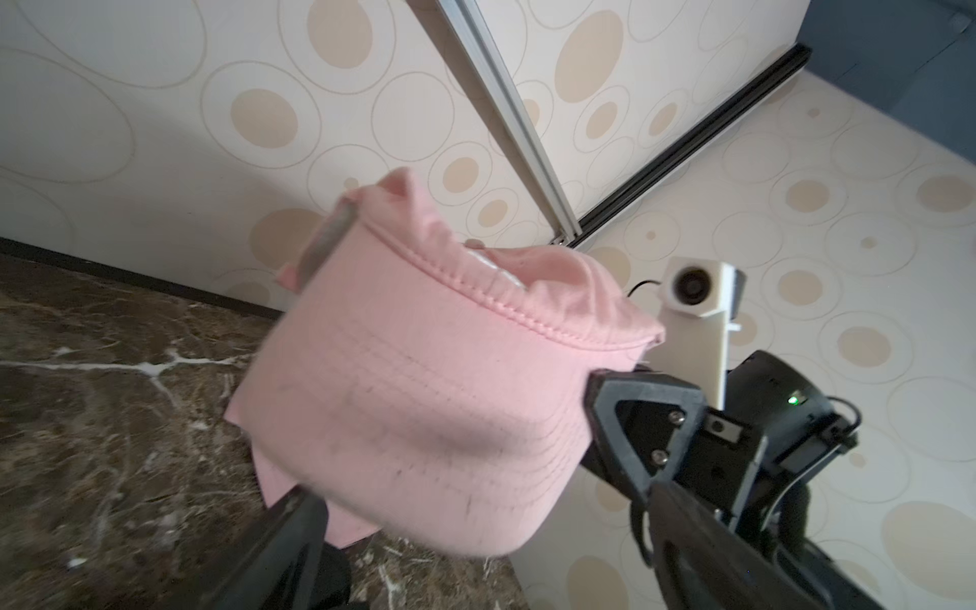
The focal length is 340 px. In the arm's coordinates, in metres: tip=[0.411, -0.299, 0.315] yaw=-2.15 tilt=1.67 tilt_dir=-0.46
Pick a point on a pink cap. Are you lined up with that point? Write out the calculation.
Pink cap: pixel (428, 443)
Going straight down, the gripper lands: below the image
Error right in the image: about -0.014 m
Error up in the image: about 0.017 m
Image right, in the arm's axes = (cos(yaw), sin(yaw)) = (cos(-2.15), sin(-2.15)) = (-0.547, -0.837)
Image up, in the arm's axes = (-sin(yaw), cos(yaw)) = (0.837, -0.547)
Move = error right * image right + error up * image up = -0.014 * (-0.547, -0.837) + 0.017 * (0.837, -0.547) = (0.022, 0.002) m
Target = tip + move = (0.411, -0.299) + (0.022, 0.002) = (0.433, -0.297) m
Distance to move = sqrt(0.022^2 + 0.002^2) = 0.022 m
Lined up (within 0.02 m)? 0.022 >= 0.02, so no
